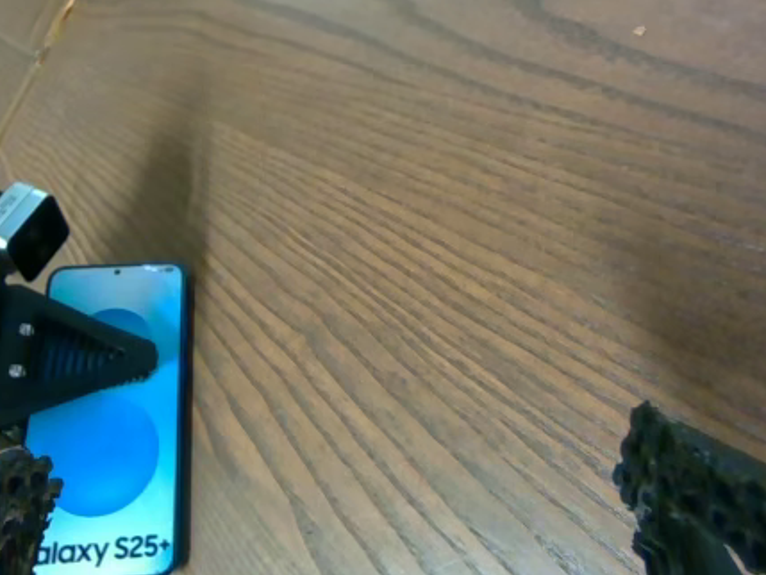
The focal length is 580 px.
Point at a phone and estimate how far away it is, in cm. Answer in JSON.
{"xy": [111, 438], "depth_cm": 28.3}
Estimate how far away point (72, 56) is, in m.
0.61
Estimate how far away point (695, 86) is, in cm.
17.9
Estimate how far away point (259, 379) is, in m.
0.26
